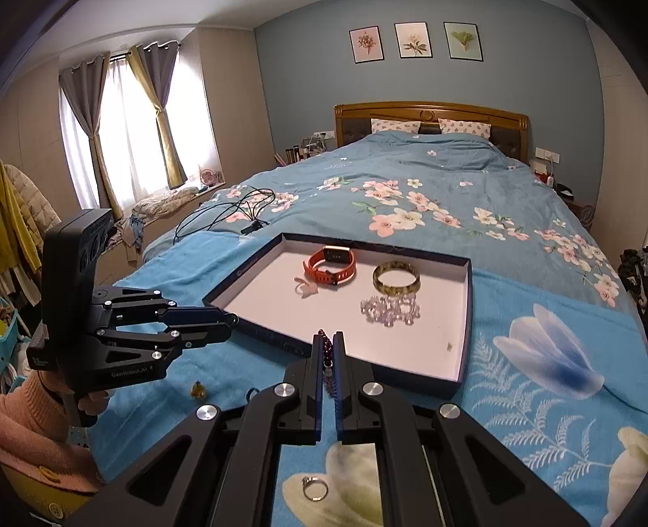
Is the orange watch under 0.17 m across? Write 1 for yes and 0 for no.
1
With respect to the picture, does the orange watch head down or up to reach the wooden headboard located at column 509, row 127?
up
To put the orange watch where the wooden headboard located at column 509, row 127 is, should it go right or left in the photo?
right
Compared with the orange watch, is the wooden headboard located at column 509, row 127 farther from the camera or closer to it?
farther
